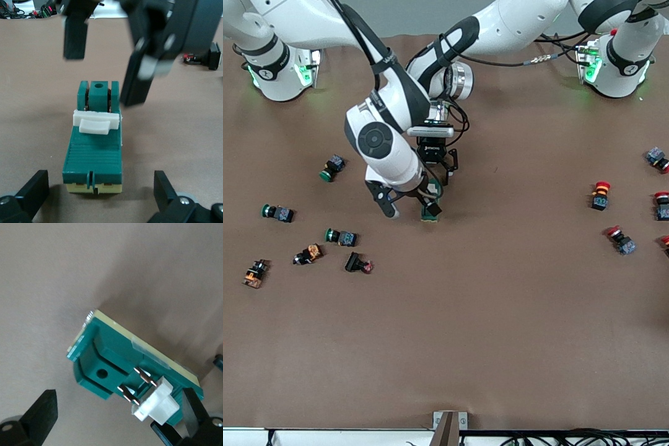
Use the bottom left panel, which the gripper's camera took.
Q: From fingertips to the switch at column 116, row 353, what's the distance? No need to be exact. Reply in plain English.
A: Straight-line range from the fingertips to the switch at column 116, row 353: 0.04 m.
